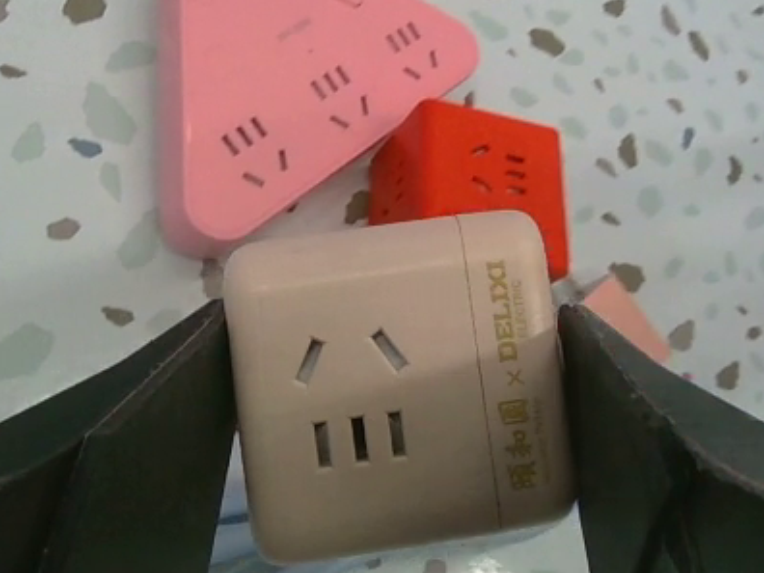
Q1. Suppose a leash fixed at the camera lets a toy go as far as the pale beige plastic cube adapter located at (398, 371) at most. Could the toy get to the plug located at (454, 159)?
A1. no

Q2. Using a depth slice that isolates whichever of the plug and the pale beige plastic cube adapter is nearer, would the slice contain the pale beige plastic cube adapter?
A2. yes

